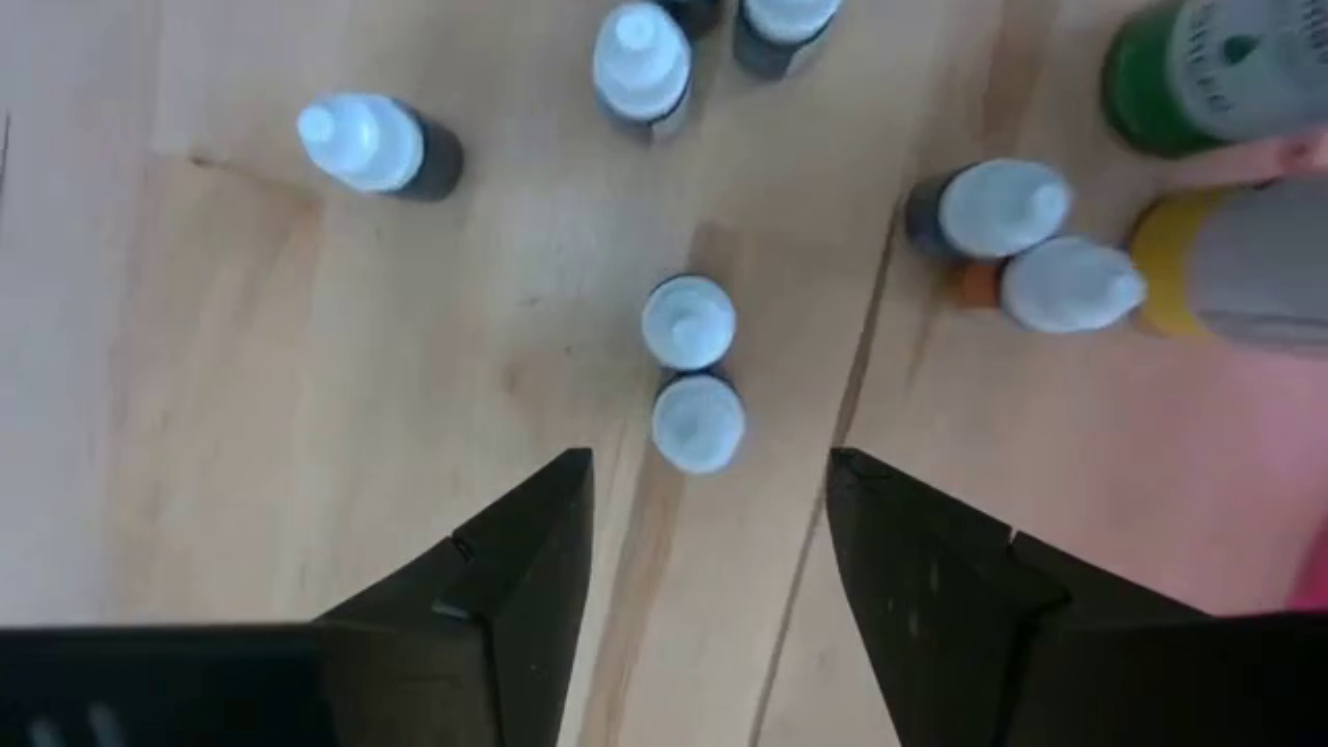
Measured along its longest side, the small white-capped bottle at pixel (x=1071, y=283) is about 2.5 centimeters.
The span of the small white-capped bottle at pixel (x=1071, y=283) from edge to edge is 1.7 centimeters.
